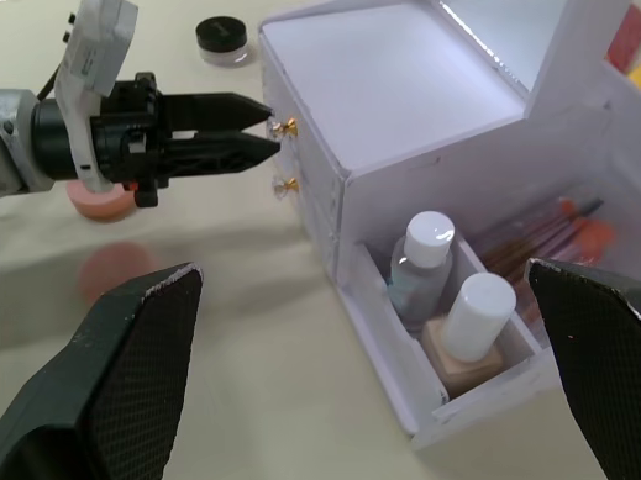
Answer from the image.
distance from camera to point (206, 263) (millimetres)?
359 millimetres.
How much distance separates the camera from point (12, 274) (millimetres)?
349 millimetres.
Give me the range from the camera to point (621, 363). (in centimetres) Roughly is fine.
7 centimetres.
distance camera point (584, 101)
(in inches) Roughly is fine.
11 inches.
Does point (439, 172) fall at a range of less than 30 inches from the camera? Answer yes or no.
Yes.
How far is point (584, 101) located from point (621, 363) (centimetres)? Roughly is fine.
25 centimetres.
